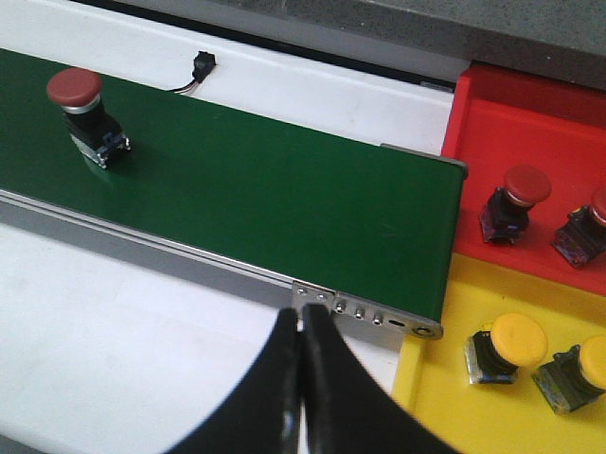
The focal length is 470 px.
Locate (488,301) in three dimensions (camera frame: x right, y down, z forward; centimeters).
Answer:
(16.3, 7.4, 40.7)

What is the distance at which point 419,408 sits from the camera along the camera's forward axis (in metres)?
0.36

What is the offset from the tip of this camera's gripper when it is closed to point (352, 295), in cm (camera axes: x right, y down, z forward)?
(3.5, 2.6, 22.1)

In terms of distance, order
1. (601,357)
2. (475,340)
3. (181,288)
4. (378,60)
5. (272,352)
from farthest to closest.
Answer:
1. (378,60)
2. (181,288)
3. (475,340)
4. (601,357)
5. (272,352)

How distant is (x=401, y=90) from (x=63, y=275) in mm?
410

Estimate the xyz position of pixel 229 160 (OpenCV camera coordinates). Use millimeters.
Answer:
(-61, -48, 405)

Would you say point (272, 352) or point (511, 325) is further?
point (511, 325)

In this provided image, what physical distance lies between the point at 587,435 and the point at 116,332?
37.5 cm

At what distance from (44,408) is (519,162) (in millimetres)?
489

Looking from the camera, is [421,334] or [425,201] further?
[425,201]

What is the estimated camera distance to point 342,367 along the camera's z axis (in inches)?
3.27

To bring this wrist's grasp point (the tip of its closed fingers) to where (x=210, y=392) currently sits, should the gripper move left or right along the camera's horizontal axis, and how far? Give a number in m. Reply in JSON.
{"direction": "left", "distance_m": 0.073}

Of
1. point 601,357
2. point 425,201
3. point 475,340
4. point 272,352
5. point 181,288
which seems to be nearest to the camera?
point 272,352

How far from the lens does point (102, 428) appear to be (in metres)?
0.35

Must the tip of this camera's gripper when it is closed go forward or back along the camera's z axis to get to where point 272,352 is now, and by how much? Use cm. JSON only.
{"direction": "back", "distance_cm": 2.8}

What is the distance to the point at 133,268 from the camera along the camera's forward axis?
1.389 feet

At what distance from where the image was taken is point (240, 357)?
0.38 meters

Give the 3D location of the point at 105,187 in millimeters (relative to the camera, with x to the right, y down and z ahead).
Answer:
(-160, -23, 387)

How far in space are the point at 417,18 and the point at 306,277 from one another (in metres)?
0.31

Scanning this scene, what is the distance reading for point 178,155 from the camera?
407 mm

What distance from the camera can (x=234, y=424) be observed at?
6.7 cm

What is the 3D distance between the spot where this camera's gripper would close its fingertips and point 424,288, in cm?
24.3

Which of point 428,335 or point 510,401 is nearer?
point 428,335

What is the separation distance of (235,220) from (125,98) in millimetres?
177

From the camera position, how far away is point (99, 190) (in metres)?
0.39

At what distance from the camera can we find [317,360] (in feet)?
0.28

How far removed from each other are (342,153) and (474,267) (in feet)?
0.49
